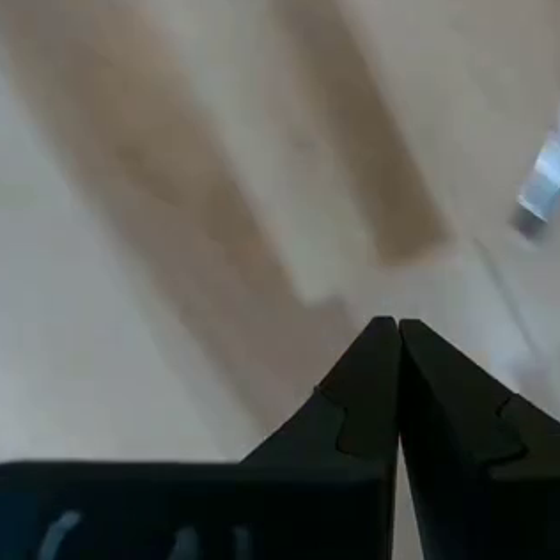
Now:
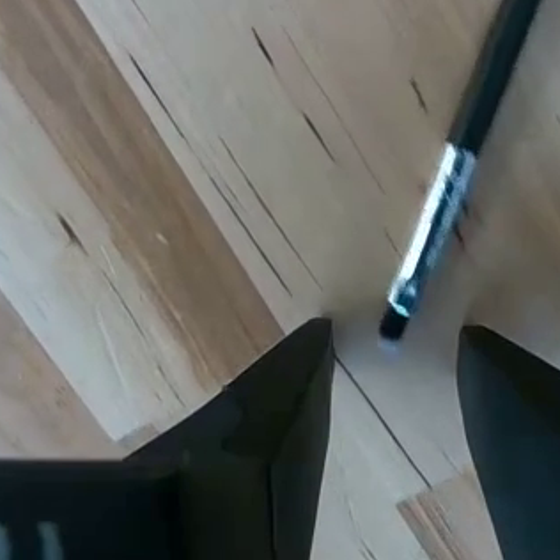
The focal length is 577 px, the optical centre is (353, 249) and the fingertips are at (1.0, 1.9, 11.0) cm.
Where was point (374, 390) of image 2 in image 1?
[510, 280]
